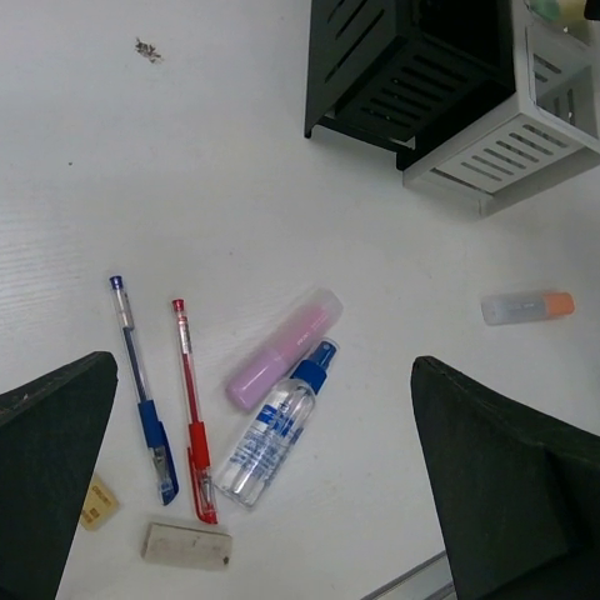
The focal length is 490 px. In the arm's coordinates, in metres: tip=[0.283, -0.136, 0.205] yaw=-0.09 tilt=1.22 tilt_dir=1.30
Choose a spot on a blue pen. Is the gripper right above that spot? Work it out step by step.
Blue pen: at (151, 425)
Where the gripper would land: (141, 409)
Offset right in the image ≈ 0.007 m
Offset up in the image ≈ -0.009 m
Image right, in the arm's axes = (cos(yaw), sin(yaw)) = (cos(-0.09), sin(-0.09)) = (0.996, -0.090)
Image up, in the arm's axes = (-sin(yaw), cos(yaw)) = (0.090, 0.996)
Move = offset right · image right + offset up · image up = 0.007 · (0.996, -0.090) + (-0.009) · (0.090, 0.996) = (0.006, -0.010) m
Goal = tip + move = (0.283, -0.136) + (0.006, -0.010) = (0.289, -0.146) m
Length of the move = √(0.006² + (-0.010)²) = 0.012 m
Lined up (within 0.02 m)? 0.012 < 0.02, so yes
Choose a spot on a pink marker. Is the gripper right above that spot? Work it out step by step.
Pink marker: at (315, 318)
Where the gripper would land: (141, 409)
Offset right in the image ≈ 0.120 m
Offset up in the image ≈ 0.072 m
Image right, in the arm's axes = (cos(yaw), sin(yaw)) = (cos(-0.09), sin(-0.09)) = (0.996, -0.090)
Image up, in the arm's axes = (-sin(yaw), cos(yaw)) = (0.090, 0.996)
Move = offset right · image right + offset up · image up = 0.120 · (0.996, -0.090) + 0.072 · (0.090, 0.996) = (0.126, 0.061) m
Goal = tip + move = (0.283, -0.136) + (0.126, 0.061) = (0.409, -0.075) m
Length of the move = √(0.126² + 0.061²) = 0.140 m
Lined up (within 0.02 m)? 0.140 ≥ 0.02, so no
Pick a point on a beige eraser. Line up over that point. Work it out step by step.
Beige eraser: at (101, 505)
Where the gripper would land: (141, 409)
Offset right in the image ≈ -0.018 m
Offset up in the image ≈ -0.056 m
Image right, in the arm's axes = (cos(yaw), sin(yaw)) = (cos(-0.09), sin(-0.09)) = (0.996, -0.090)
Image up, in the arm's axes = (-sin(yaw), cos(yaw)) = (0.090, 0.996)
Move = offset right · image right + offset up · image up = -0.018 · (0.996, -0.090) + (-0.056) · (0.090, 0.996) = (-0.023, -0.054) m
Goal = tip + move = (0.283, -0.136) + (-0.023, -0.054) = (0.260, -0.190) m
Length of the move = √((-0.023)² + (-0.054)²) = 0.059 m
Lined up to begin with (within 0.02 m)? 0.059 ≥ 0.02, so no
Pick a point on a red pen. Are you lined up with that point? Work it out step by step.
Red pen: at (199, 446)
Where the gripper would land: (141, 409)
Offset right in the image ≈ 0.039 m
Offset up in the image ≈ -0.022 m
Image right, in the arm's axes = (cos(yaw), sin(yaw)) = (cos(-0.09), sin(-0.09)) = (0.996, -0.090)
Image up, in the arm's axes = (-sin(yaw), cos(yaw)) = (0.090, 0.996)
Move = offset right · image right + offset up · image up = 0.039 · (0.996, -0.090) + (-0.022) · (0.090, 0.996) = (0.037, -0.025) m
Goal = tip + move = (0.283, -0.136) + (0.037, -0.025) = (0.320, -0.161) m
Length of the move = √(0.037² + (-0.025)²) = 0.045 m
Lined up (within 0.02 m)? 0.045 ≥ 0.02, so no
